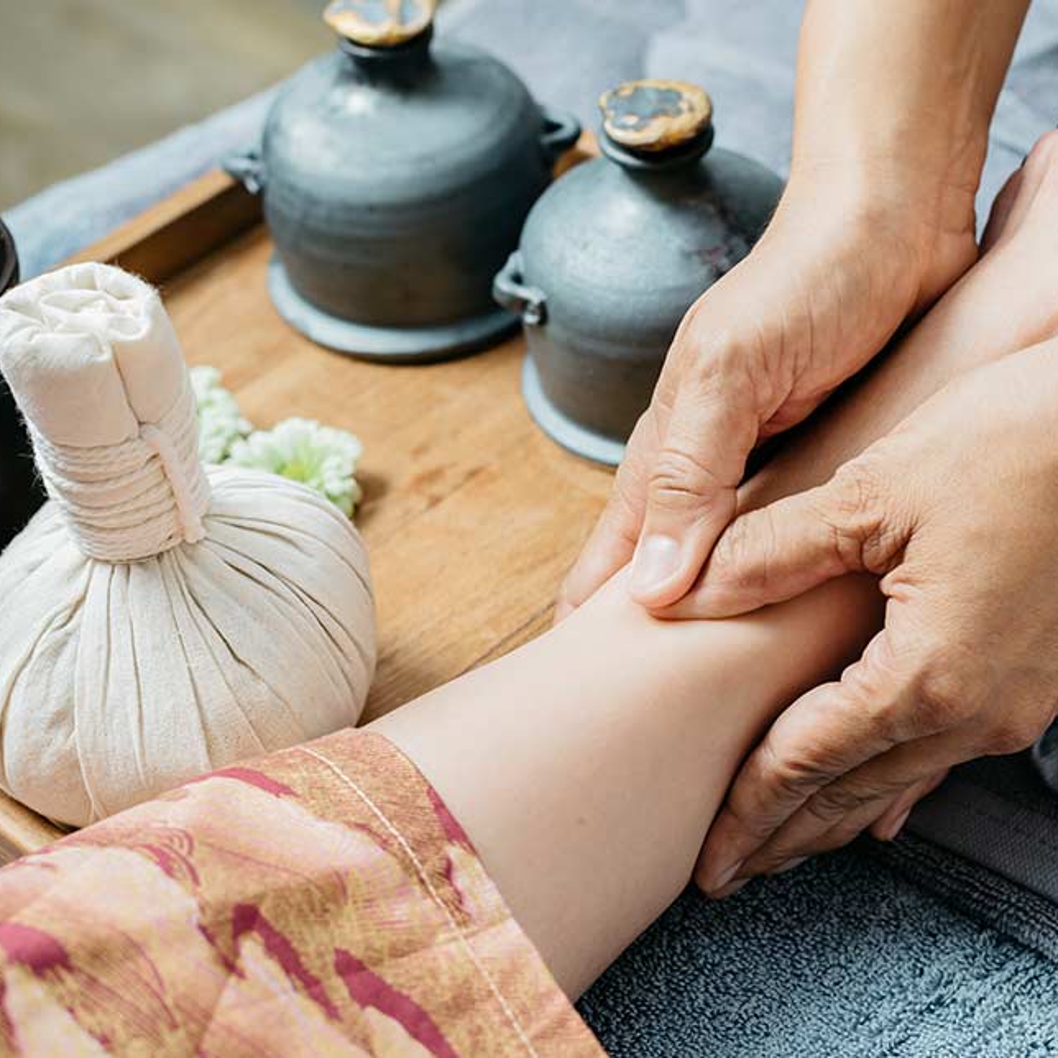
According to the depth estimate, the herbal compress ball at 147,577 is 0.731 metres from the camera.
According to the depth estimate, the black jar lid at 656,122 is 0.846 metres from the camera.
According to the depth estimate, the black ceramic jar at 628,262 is 0.866 metres from the camera.
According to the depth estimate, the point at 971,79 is 0.858 metres from the camera.
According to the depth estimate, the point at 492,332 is 0.966 metres from the camera.
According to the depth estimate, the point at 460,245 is 0.938 metres from the camera.
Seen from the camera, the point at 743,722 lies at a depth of 0.761 metres.
